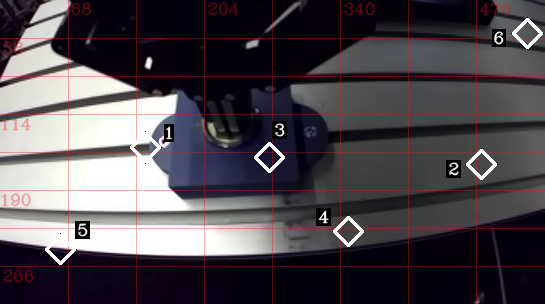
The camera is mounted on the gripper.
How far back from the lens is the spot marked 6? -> 266 mm.
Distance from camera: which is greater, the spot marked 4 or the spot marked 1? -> The spot marked 1.
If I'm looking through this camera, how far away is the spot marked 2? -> 197 mm.
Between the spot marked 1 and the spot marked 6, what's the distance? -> 416 mm.
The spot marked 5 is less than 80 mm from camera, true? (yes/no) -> No.
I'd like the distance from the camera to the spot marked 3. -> 176 mm.
